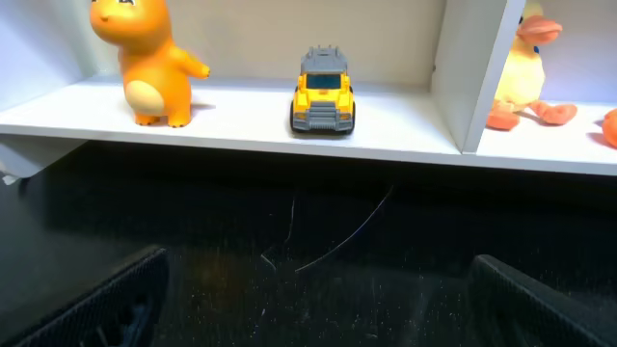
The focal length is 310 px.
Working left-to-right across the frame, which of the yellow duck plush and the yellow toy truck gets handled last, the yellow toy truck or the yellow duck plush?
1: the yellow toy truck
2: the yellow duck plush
2
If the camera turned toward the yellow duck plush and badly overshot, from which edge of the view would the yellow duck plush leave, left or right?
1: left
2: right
1
